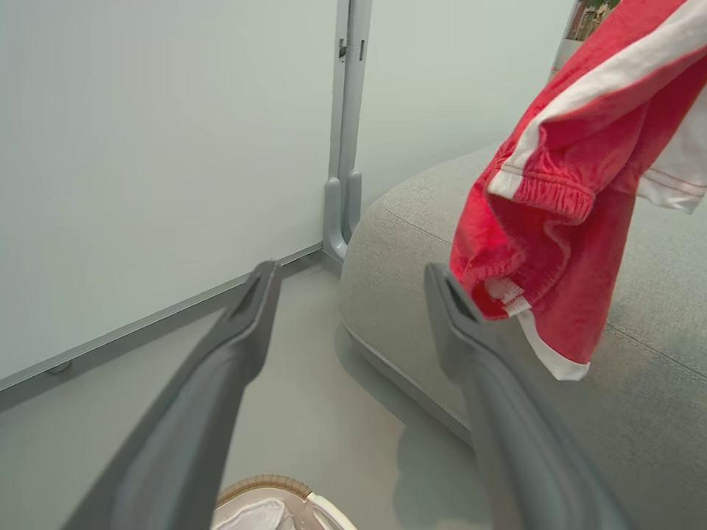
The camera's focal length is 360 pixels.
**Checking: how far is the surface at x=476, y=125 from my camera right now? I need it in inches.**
43.6 inches.

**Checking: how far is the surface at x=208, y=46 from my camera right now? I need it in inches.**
18.7 inches.

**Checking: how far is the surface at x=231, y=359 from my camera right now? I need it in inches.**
2.8 inches.

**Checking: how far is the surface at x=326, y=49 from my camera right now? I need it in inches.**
24.1 inches.

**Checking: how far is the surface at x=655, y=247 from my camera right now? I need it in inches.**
15.9 inches.

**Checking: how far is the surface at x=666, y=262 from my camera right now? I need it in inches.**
15.2 inches.

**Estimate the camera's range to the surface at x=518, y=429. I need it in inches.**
2.5 inches.

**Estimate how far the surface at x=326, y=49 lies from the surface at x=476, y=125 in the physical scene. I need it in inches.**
26.0 inches.

